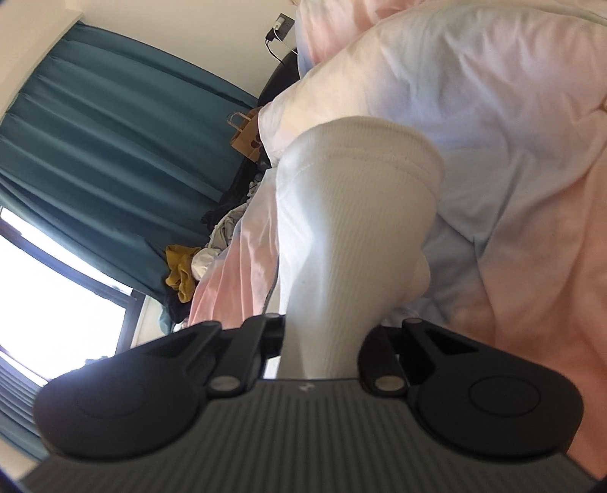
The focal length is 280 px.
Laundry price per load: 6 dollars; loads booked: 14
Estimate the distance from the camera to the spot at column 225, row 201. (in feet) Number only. 5.3
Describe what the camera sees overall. A black gripper at the bottom of the view is holding or touching a bunched-up piece of white ribbed fabric. Behind it is bedding in soft pink, white and bluish grey. The view is tilted, with a bright window, some piled cloth and a brown paper bag in the background.
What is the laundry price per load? 6 dollars
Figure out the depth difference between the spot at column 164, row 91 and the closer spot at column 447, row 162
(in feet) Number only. 4.4
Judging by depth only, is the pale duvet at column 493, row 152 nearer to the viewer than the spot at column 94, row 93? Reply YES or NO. YES
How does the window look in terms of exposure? Overexposed, almost pure white
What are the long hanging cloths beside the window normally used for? Blocking light and giving privacy
